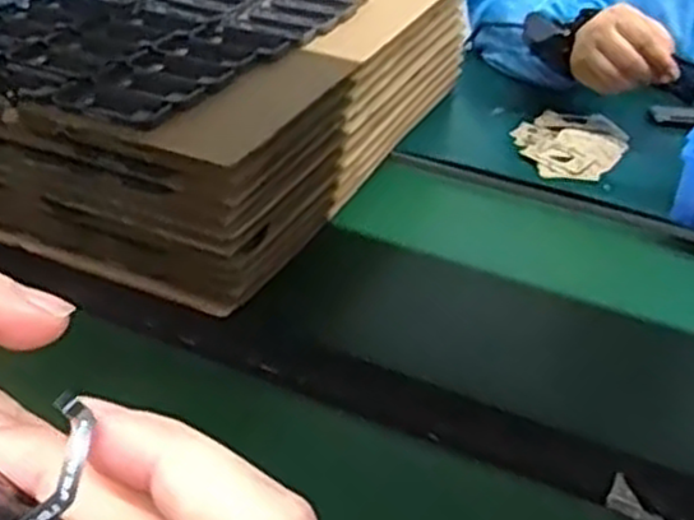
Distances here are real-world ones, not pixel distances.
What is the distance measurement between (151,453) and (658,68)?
0.829 m

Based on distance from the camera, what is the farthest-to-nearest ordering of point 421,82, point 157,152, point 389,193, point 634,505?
point 421,82, point 389,193, point 157,152, point 634,505

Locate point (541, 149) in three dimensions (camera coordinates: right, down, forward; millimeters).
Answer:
(186, -105, 890)

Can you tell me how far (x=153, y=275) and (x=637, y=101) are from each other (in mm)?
627

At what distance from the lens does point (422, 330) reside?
760mm

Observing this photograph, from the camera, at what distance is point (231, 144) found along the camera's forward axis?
58.9 cm

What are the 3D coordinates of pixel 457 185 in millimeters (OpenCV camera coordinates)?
(99, -67, 836)

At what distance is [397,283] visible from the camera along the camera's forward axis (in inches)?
30.57

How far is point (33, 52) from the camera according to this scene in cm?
68.4

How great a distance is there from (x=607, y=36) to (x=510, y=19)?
0.575 ft

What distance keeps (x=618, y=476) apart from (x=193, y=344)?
27.2 centimetres

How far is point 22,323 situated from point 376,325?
0.586 m

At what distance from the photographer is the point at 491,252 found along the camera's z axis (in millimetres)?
784

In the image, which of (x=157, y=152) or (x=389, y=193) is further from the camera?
(x=389, y=193)

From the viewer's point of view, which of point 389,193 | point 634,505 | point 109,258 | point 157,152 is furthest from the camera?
point 389,193

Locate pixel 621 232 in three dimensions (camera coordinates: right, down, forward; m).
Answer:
(0.238, -0.024, 0.808)

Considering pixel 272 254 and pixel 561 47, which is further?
pixel 561 47

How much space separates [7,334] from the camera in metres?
0.188

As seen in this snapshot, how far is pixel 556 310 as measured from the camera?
754 millimetres

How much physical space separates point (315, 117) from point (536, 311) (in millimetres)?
243

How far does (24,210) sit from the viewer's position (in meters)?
0.663

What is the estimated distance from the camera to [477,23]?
44.06 inches
